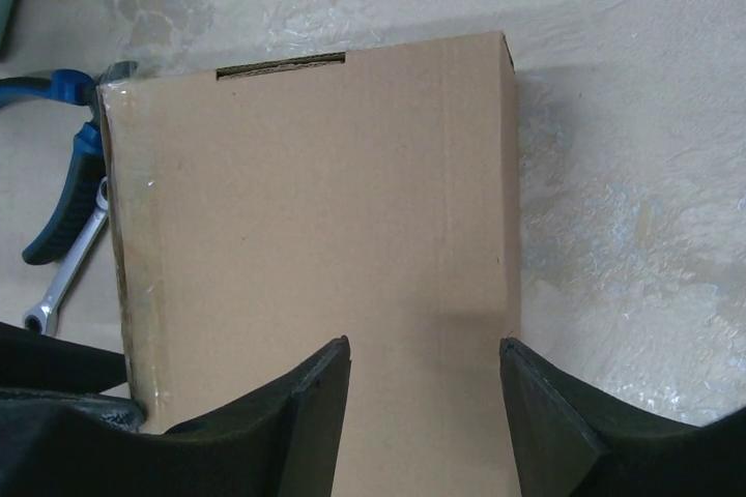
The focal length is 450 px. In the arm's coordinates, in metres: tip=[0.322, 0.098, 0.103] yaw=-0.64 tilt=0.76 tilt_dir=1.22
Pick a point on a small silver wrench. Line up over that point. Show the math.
Small silver wrench: pixel (39, 318)
Spot straight below the gripper: (442, 317)
Error right in the picture ≈ -0.300 m
Error up in the picture ≈ -0.031 m
Picture right, in the arm's axes = (cos(yaw), sin(yaw)) = (cos(-0.64), sin(-0.64)) = (0.802, -0.597)
Picture up, in the arm's axes = (-sin(yaw), cos(yaw)) = (0.597, 0.802)
Move = error right × picture right + error up × picture up = -0.300 × (0.802, -0.597) + (-0.031) × (0.597, 0.802) = (-0.259, 0.154) m
Target = tip + move = (0.322, 0.098) + (-0.259, 0.154) = (0.063, 0.252) m
Length of the move = √((-0.259)² + 0.154²) = 0.301 m
Already lined up (within 0.02 m)? 0.301 ≥ 0.02, so no
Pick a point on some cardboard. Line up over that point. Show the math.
Cardboard: pixel (314, 173)
Spot straight below the gripper: (442, 317)
Error right in the picture ≈ -0.053 m
Error up in the picture ≈ 0.056 m
Picture right, in the arm's axes = (cos(yaw), sin(yaw)) = (cos(-0.64), sin(-0.64)) = (0.802, -0.597)
Picture up, in the arm's axes = (-sin(yaw), cos(yaw)) = (0.597, 0.802)
Move = error right × picture right + error up × picture up = -0.053 × (0.802, -0.597) + 0.056 × (0.597, 0.802) = (-0.009, 0.077) m
Target = tip + move = (0.322, 0.098) + (-0.009, 0.077) = (0.313, 0.175) m
Length of the move = √((-0.009)² + 0.077²) = 0.078 m
Already lined up (within 0.02 m)? 0.078 ≥ 0.02, so no
